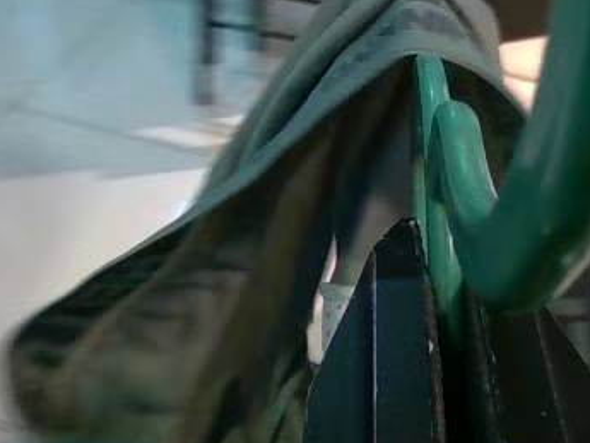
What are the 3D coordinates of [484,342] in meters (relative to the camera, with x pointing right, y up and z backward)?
(0.020, -0.013, -0.073)

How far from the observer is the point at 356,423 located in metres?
0.069

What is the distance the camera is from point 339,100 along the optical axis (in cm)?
14.3

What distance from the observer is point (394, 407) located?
0.225ft

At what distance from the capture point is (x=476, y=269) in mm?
71

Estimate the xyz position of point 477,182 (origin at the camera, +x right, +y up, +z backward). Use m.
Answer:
(0.021, 0.004, -0.078)

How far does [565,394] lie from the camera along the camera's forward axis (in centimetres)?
6.9

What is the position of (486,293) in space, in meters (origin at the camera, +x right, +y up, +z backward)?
(0.020, -0.007, -0.071)

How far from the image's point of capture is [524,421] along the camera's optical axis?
6.6cm

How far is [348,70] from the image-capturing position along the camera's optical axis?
0.146 m

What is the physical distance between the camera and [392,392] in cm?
7.0

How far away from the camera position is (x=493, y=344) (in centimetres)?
7.2
